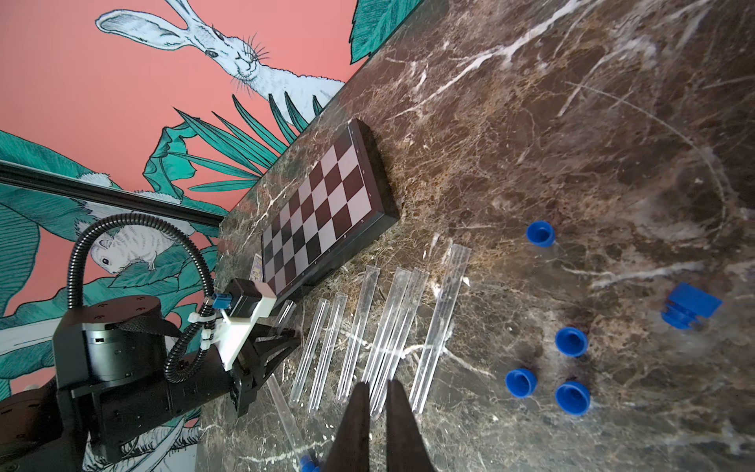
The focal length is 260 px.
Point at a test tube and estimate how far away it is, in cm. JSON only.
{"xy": [371, 274], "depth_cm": 31.3}
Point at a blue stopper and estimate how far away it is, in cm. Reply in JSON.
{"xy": [572, 394], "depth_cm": 16.1}
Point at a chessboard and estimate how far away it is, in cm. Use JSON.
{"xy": [339, 210], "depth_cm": 32.9}
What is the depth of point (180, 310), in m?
0.72
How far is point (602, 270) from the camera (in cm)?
16.7
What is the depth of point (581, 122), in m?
0.19
